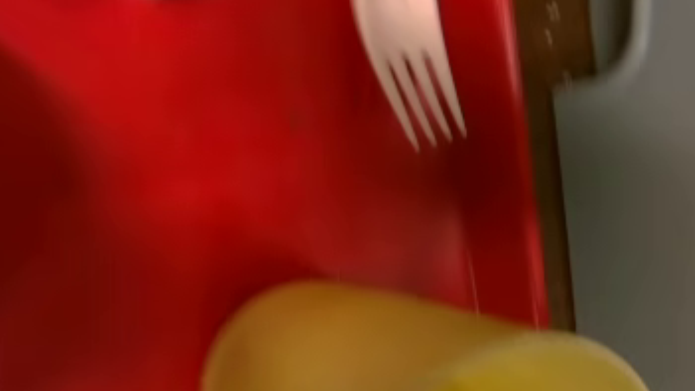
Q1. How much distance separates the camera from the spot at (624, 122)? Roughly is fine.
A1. approx. 0.20 m

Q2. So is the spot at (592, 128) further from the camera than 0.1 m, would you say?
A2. yes

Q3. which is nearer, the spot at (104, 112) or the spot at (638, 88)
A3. the spot at (104, 112)

